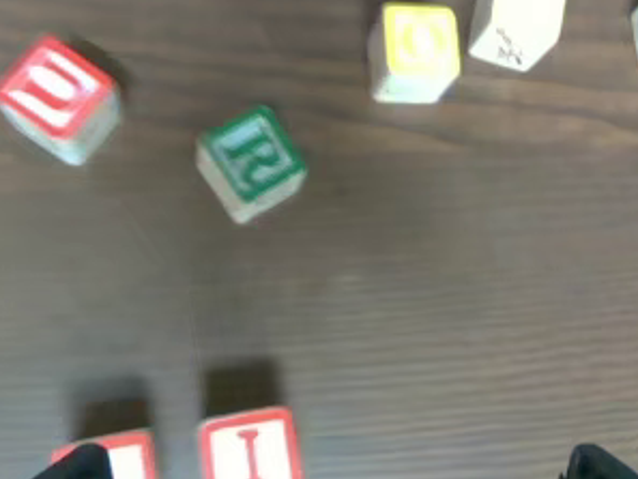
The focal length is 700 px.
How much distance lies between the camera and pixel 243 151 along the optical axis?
25.7 centimetres

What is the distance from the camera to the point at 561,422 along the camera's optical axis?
28.7 cm

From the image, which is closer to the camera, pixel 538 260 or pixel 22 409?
pixel 22 409

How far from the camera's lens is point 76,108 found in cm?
25.1

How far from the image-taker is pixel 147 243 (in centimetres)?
27.5

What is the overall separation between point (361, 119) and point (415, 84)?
0.029 metres

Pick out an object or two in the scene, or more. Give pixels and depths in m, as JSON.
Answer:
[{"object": "yellow block", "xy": [417, 50], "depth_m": 0.277}]

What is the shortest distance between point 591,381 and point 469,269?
0.070 m

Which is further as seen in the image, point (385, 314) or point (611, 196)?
point (611, 196)

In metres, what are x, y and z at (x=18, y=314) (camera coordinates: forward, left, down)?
(0.262, 0.112, 0.028)

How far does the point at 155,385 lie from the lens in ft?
0.869

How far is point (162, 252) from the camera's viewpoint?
275mm

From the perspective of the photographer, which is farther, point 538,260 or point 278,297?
point 538,260

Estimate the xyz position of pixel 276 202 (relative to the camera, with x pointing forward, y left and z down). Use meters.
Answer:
(0.282, 0.017, -0.015)

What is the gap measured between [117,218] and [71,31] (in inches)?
3.20

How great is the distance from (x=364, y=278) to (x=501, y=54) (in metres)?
0.118

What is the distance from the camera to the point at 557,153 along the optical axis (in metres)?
0.312

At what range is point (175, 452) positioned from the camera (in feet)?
0.856
